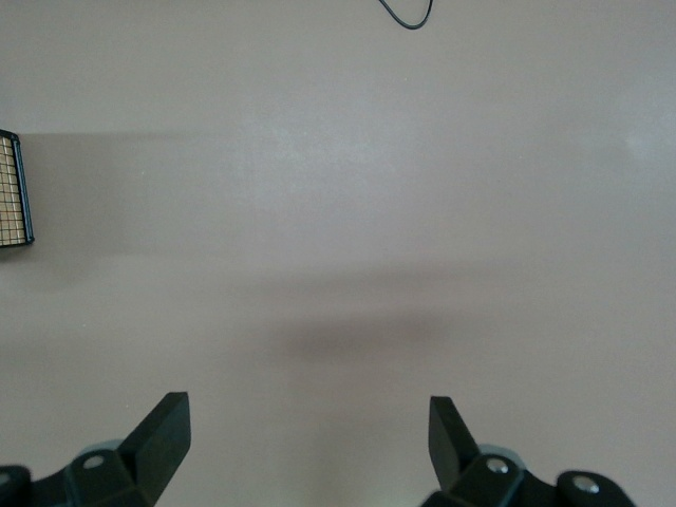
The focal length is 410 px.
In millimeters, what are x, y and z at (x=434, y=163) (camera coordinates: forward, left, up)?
(591, -136, 133)

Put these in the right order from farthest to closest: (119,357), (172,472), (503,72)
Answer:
(119,357)
(503,72)
(172,472)

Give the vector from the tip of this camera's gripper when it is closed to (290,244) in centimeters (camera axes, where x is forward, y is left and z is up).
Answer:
(43.8, 6.2, 7.5)

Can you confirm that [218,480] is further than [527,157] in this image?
Yes

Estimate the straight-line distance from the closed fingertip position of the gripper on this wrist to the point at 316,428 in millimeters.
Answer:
514

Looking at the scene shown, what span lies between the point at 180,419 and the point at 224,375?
509mm

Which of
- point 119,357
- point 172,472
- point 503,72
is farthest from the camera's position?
point 119,357

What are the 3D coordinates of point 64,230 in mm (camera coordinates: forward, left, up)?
(595, 405, 36)

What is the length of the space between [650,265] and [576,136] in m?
0.227

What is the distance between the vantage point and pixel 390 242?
1.978ft

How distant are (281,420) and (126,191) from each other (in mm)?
414

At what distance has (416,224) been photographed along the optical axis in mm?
601

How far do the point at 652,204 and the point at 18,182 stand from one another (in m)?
0.921

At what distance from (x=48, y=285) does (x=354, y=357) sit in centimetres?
47.1

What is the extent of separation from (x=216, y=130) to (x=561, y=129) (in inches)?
19.60

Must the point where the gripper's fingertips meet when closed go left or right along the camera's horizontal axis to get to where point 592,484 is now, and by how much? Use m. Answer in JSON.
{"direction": "right", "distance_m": 0.069}

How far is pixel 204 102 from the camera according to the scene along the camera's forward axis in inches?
22.76

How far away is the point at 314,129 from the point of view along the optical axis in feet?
1.916

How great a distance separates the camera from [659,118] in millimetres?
587

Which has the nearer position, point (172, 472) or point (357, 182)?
point (172, 472)

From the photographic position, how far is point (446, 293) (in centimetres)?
61.2

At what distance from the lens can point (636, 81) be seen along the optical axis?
58.1 cm

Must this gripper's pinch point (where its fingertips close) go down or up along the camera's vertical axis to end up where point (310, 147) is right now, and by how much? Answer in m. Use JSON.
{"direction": "up", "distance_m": 0.214}

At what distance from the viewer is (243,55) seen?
0.571 meters

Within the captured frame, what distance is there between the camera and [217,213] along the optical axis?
59.6 centimetres

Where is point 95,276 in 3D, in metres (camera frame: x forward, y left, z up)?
(0.603, 0.365, -0.031)

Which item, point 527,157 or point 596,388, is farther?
point 596,388
